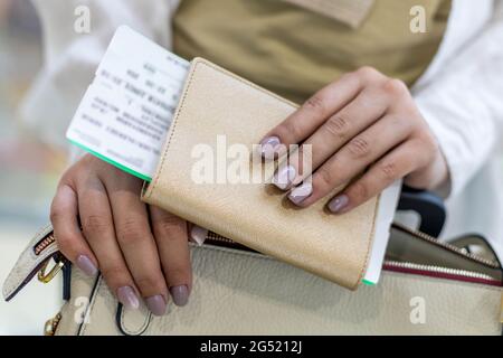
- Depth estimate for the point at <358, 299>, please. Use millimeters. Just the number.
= 602
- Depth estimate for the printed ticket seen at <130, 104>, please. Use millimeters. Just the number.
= 545
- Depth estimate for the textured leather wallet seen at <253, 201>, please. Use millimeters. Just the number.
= 553
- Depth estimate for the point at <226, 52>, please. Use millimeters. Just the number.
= 704
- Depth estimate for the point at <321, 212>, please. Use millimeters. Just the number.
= 573
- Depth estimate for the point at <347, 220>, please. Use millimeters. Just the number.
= 578
